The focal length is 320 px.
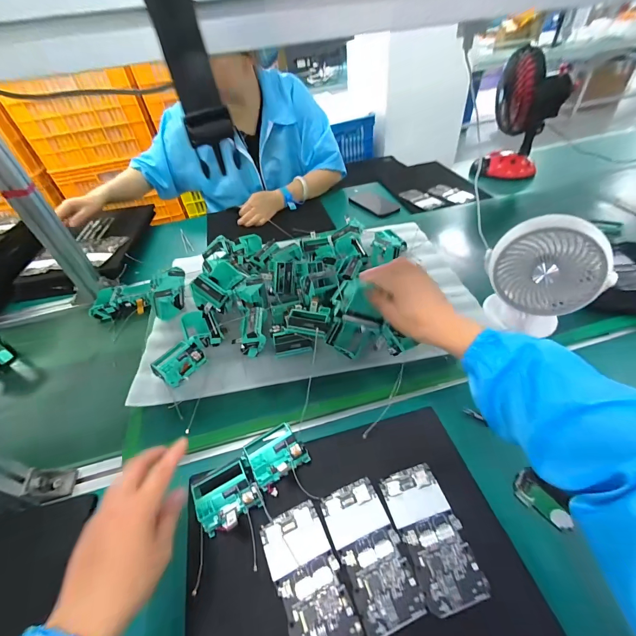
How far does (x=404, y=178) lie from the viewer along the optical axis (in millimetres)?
1224

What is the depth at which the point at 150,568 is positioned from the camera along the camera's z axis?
26.2cm

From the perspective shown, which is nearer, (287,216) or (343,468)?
(343,468)

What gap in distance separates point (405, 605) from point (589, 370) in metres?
0.292

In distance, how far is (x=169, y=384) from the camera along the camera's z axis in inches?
20.05

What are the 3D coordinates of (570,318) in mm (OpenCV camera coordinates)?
(561, 1, 701)

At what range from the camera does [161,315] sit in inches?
24.62

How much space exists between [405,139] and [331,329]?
1415mm

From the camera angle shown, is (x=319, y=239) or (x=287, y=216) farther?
(x=287, y=216)

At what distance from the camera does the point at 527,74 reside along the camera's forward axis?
2.714ft

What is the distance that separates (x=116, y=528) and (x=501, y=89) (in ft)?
4.143

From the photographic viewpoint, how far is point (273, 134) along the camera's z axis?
931mm

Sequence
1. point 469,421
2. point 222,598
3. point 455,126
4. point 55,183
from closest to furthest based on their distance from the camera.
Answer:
point 222,598 → point 469,421 → point 55,183 → point 455,126

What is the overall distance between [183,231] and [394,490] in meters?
0.848

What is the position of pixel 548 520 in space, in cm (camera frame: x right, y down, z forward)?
(26.6, 23.4, 36.5)

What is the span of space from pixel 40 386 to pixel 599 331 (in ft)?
3.712

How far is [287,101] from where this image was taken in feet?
2.970

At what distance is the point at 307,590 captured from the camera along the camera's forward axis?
322mm

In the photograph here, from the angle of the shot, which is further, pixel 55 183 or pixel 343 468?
pixel 55 183

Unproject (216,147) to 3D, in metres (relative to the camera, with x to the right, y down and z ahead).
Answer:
(-0.067, -0.112, 0.208)

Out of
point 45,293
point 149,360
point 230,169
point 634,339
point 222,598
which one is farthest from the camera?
point 230,169

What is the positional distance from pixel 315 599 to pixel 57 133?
1.649 m

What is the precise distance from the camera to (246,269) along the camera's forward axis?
70.4cm
